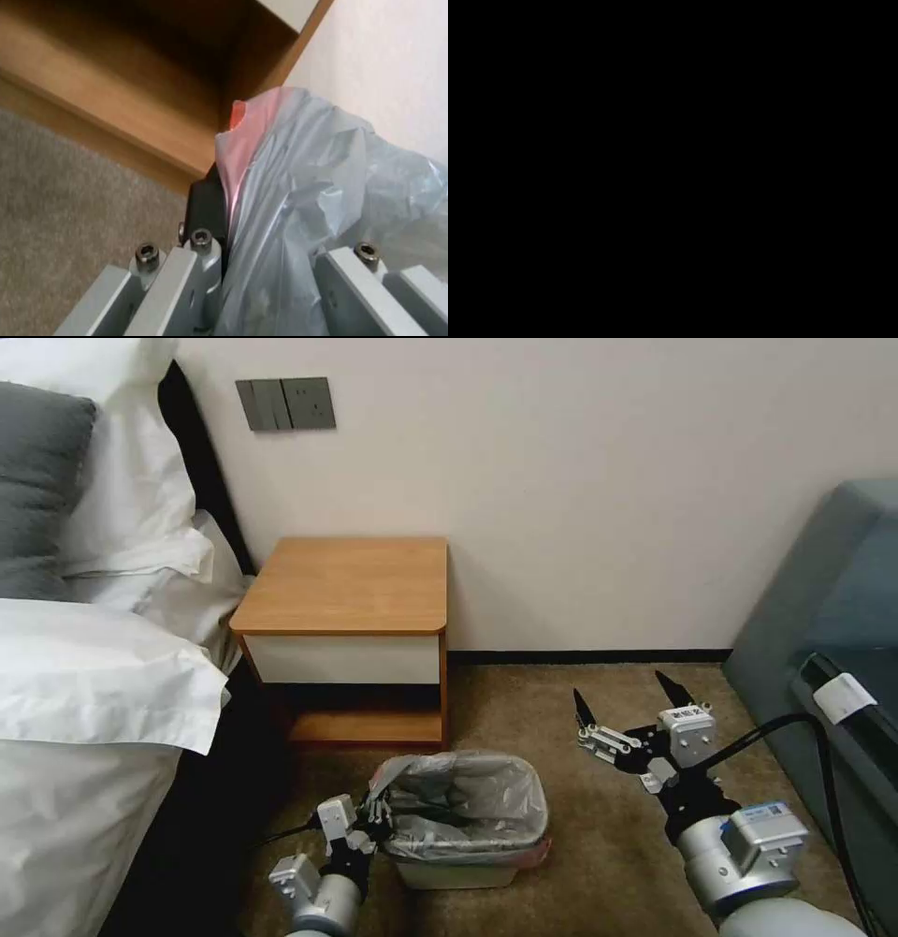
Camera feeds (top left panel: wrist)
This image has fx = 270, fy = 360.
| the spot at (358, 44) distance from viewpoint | 62.3 cm |
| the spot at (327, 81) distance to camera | 67.2 cm |
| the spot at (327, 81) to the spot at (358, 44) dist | 8.7 cm |
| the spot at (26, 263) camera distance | 29.6 cm |
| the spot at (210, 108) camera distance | 49.1 cm |
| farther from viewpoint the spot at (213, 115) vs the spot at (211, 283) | the spot at (213, 115) |
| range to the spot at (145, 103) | 41.8 cm |
